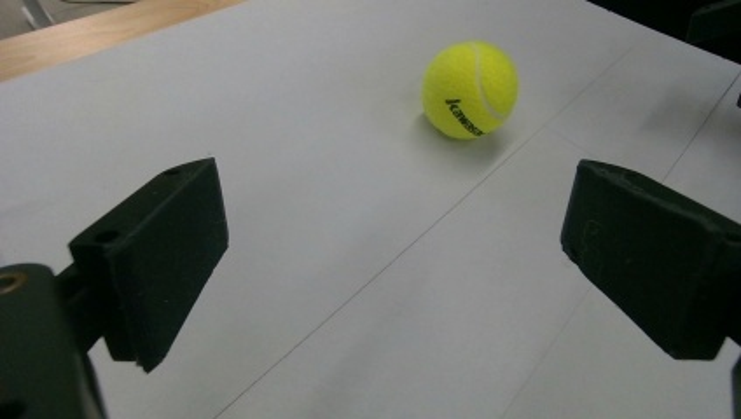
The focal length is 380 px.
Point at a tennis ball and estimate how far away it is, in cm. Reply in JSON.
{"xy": [469, 82], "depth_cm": 24.1}
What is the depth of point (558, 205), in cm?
26.0
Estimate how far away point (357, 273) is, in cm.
21.5
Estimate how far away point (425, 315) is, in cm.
20.4
